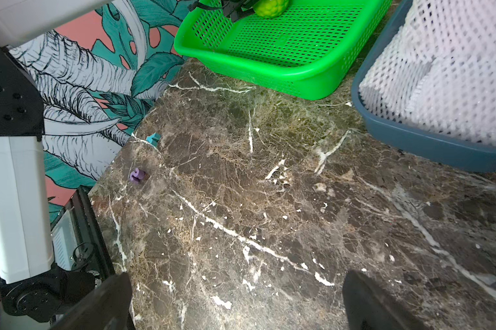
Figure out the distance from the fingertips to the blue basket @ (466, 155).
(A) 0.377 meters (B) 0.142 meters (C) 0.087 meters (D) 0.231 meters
(D)

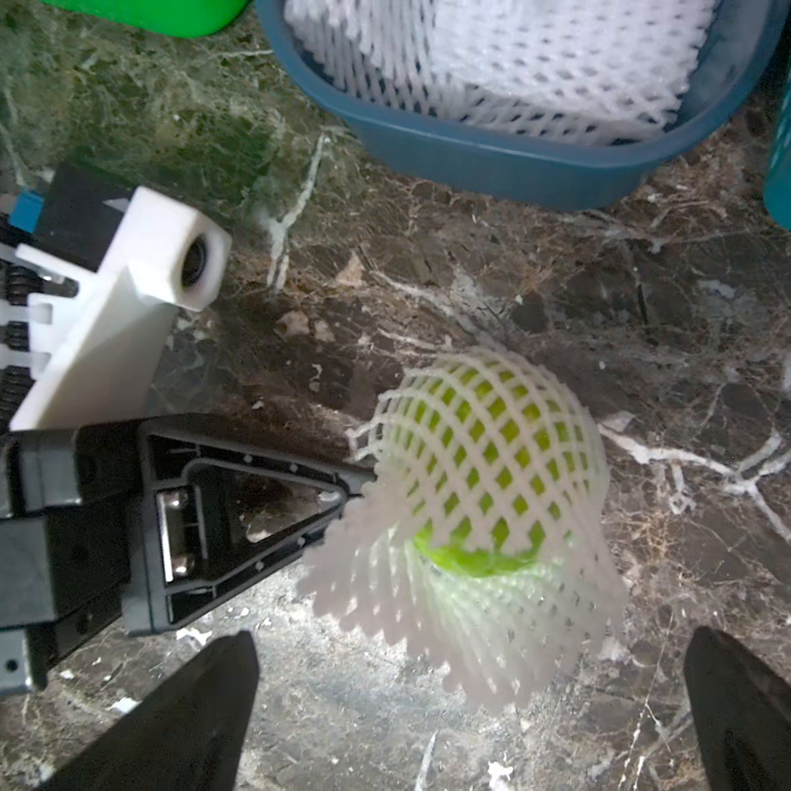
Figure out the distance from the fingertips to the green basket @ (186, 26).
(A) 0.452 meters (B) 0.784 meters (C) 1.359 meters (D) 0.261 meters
(D)

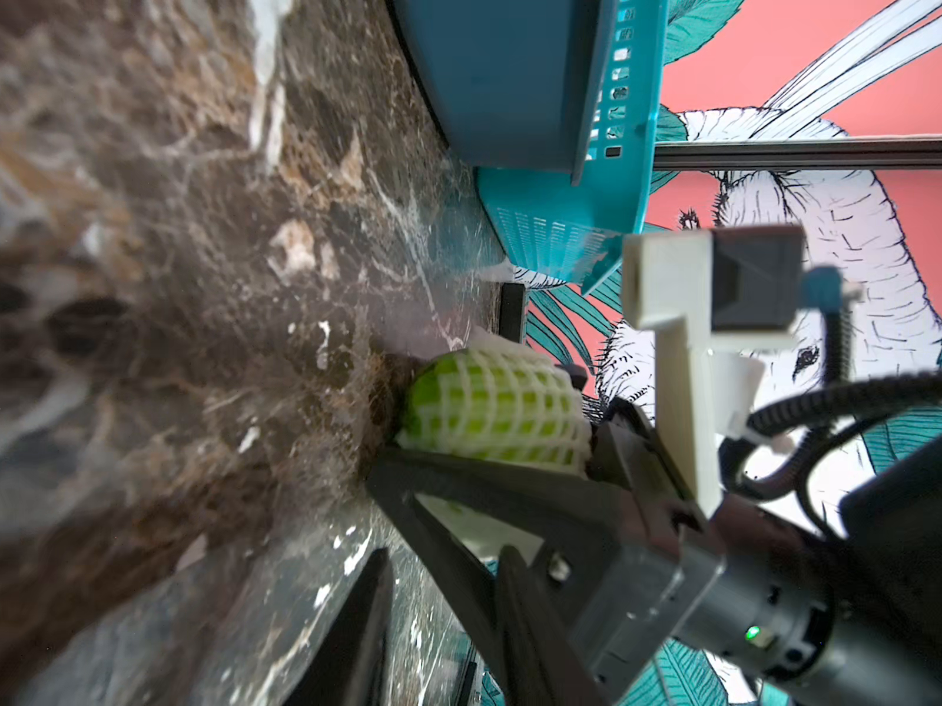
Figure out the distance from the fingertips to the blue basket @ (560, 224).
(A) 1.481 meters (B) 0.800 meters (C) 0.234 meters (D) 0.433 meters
(C)

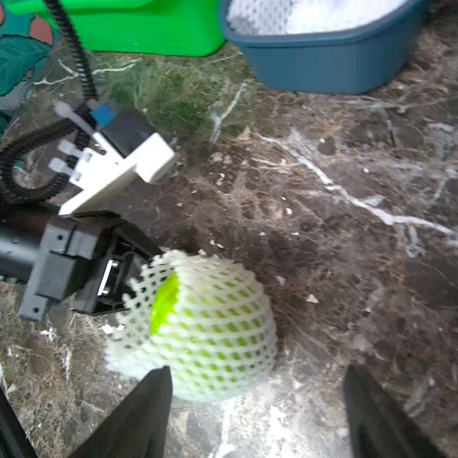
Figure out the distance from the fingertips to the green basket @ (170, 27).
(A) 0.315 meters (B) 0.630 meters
(A)

